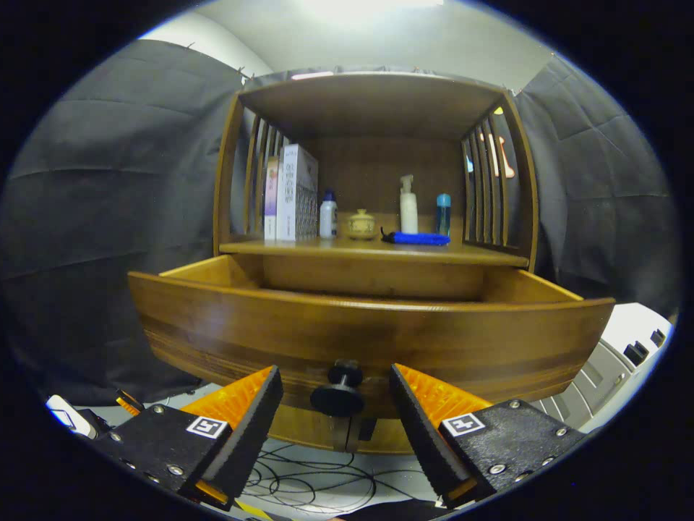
depth of point (155, 187):
67.7 cm
nearest pick (point (408, 219), point (271, 378)):
Point (271, 378)
point (462, 166) distance to camera:
59.6 cm
point (191, 314) camera distance:
19.5 cm
point (408, 219)–point (155, 187) distance:
95.0 cm
point (452, 149) depth (from camera):
59.4 cm
